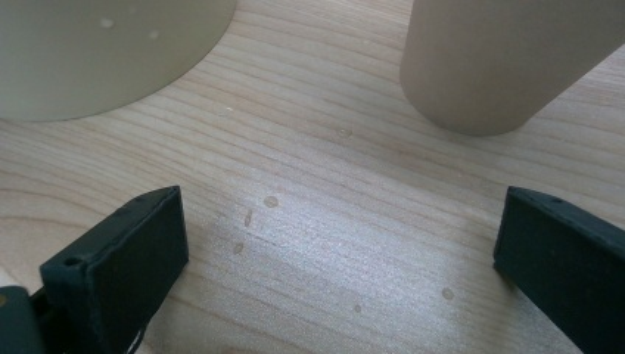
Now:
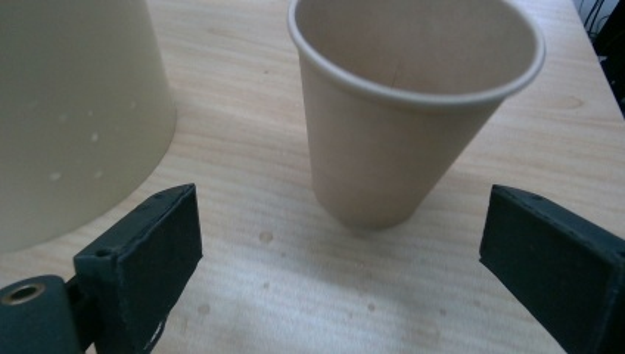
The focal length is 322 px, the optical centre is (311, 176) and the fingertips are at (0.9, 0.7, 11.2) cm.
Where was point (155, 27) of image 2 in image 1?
out of view
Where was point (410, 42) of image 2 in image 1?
out of view
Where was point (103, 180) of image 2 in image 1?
[161, 44]
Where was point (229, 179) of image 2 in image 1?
[299, 64]
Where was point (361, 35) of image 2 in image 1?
out of view
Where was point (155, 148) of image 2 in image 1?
[213, 22]
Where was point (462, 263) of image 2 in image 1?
[585, 183]
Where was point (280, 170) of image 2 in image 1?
[361, 59]
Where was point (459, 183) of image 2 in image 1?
[589, 93]
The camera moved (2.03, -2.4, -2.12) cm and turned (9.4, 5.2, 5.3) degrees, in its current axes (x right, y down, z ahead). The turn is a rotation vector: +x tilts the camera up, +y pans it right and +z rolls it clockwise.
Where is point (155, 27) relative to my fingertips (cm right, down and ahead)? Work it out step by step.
Match in image 1: out of view, so can't triangulate
Depth ≈ 24.0 cm
Right of the camera ≈ -11.8 cm
Down from the camera ≈ -11.3 cm
Offset = (right, down, depth) − fingertips = (-11.8, -11.3, 24.0) − (0.9, 0.7, 11.2) = (-12.7, -12.0, 12.8) cm
Would the fingertips close on that exact spot? no
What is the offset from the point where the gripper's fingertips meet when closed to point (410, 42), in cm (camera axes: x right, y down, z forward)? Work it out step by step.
Match in image 1: out of view, so can't triangulate
Depth ≈ 13.0 cm
Right of the camera = (x − centre x) × depth ÷ focal length = (410 − 311) × 13.0 ÷ 322 = 4.0 cm
Down from the camera = (y − centre y) × depth ÷ focal length = (42 − 176) × 13.0 ÷ 322 = -5.4 cm
Offset = (right, down, depth) − fingertips = (4.0, -5.4, 13.0) − (0.9, 0.7, 11.2) = (3.1, -6.1, 1.8) cm
Would the fingertips close on that exact spot? no
